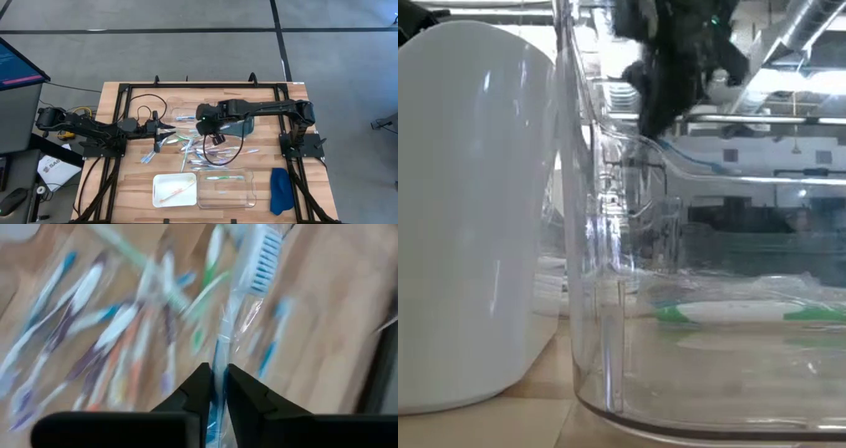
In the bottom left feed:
Question: what's the real distance the wrapped blue toothbrush at column 249, row 280 to the spot at pixel column 74, row 251
Measure in meters.
Answer: My estimate is 0.215m.

Question: what's the real distance the spot at pixel column 243, row 358 to the spot at pixel column 22, row 338
Measure in meters.
Answer: My estimate is 0.255m.

Question: what's the real distance the spot at pixel column 152, row 368 to the spot at pixel column 372, row 385
Measure in meters.
Answer: My estimate is 0.362m.

Question: what's the real distance the spot at pixel column 352, row 266 to the spot at pixel column 382, row 266
Measure in meters.
Answer: My estimate is 0.073m.

Question: Check if the spot at pixel column 243, row 358 is closer to camera than the wrapped blue toothbrush at column 249, row 280. Yes or no?
Answer: No.

